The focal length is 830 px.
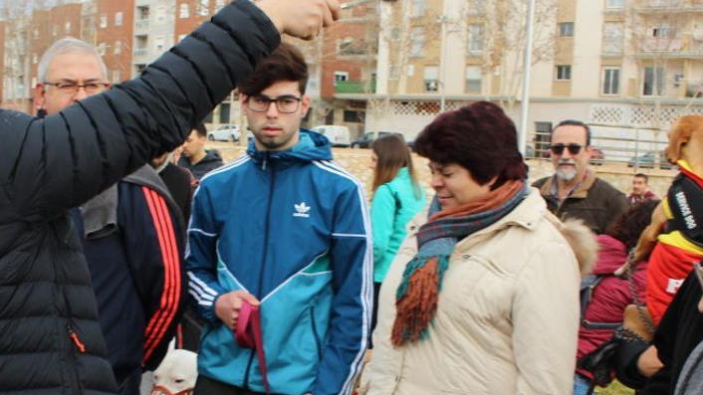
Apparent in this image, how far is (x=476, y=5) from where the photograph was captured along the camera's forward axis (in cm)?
5247

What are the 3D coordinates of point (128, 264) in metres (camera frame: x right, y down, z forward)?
(-0.75, 0.23, 2.82)

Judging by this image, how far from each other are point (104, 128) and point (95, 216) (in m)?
1.10

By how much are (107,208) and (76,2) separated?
59.8m

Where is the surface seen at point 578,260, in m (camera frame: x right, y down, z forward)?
(0.91, 0.25, 3.31)

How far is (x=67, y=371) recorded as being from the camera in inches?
71.8

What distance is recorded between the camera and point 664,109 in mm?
48773

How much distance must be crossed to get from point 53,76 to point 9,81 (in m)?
70.3

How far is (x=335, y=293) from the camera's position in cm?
338

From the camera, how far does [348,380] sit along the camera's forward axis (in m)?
3.28

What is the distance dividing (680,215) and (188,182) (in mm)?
3010

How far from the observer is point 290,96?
138 inches

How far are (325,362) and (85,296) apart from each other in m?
1.52

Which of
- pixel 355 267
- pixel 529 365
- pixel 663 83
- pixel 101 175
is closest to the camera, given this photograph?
pixel 101 175

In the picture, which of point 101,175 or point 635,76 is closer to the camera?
point 101,175

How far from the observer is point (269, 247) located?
3.30 metres

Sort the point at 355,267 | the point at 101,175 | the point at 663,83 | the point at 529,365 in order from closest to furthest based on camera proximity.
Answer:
the point at 101,175, the point at 529,365, the point at 355,267, the point at 663,83

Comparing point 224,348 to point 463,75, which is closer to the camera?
point 224,348

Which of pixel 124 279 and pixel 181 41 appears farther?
pixel 124 279

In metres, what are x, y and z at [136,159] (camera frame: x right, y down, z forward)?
(-0.45, -0.08, 1.76)

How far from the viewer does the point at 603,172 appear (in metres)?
22.9

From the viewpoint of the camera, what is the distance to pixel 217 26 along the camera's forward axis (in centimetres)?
183

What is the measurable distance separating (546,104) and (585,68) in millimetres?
3266
